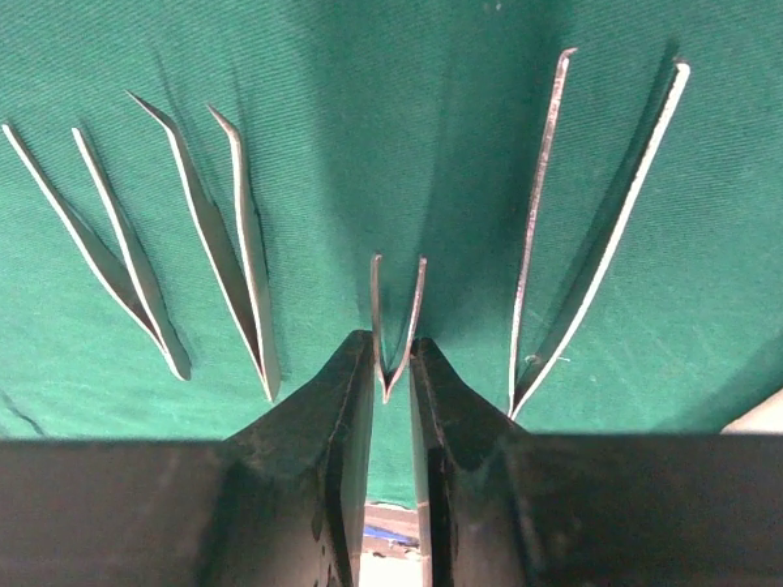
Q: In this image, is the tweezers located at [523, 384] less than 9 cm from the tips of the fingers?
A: Yes.
